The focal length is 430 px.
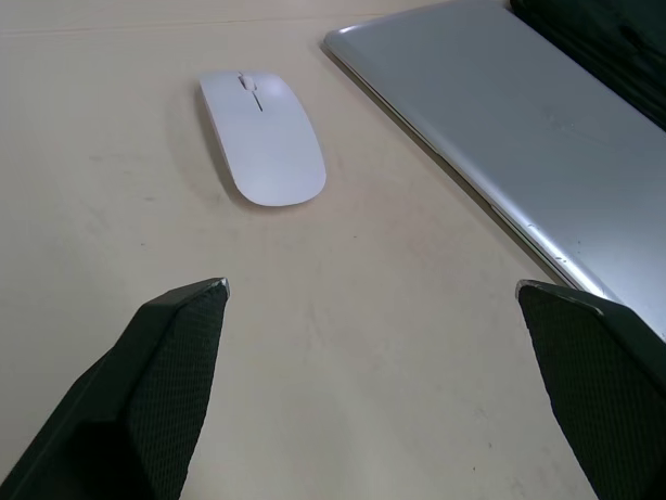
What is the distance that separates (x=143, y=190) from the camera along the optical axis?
22.4 cm

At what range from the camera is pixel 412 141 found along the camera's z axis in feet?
0.989

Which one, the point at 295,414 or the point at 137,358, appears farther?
the point at 295,414

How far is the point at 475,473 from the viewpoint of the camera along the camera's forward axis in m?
0.173

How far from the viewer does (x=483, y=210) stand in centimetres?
27.7

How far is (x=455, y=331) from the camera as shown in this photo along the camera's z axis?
21.5cm

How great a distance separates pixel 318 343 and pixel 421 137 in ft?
0.546

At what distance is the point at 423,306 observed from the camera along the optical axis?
220 millimetres

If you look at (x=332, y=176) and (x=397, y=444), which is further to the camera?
(x=332, y=176)

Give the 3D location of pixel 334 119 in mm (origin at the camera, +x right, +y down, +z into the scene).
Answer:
(1, -91, 300)

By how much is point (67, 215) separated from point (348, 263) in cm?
14.0

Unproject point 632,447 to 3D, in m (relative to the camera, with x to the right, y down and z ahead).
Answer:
(0.045, 0.030, 0.063)

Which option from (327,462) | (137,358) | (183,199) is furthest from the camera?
(183,199)

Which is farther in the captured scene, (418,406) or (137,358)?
(418,406)

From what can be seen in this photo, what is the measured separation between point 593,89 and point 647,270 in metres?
0.202

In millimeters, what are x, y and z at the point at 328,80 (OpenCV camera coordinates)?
(-4, -129, 325)

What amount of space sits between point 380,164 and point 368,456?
7.07 inches

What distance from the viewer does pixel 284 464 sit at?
0.155 m

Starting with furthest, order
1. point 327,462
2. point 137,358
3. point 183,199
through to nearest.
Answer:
point 183,199, point 327,462, point 137,358

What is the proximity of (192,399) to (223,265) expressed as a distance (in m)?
0.135

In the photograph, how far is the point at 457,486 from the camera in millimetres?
169

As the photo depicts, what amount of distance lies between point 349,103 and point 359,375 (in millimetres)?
207

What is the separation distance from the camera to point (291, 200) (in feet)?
0.779
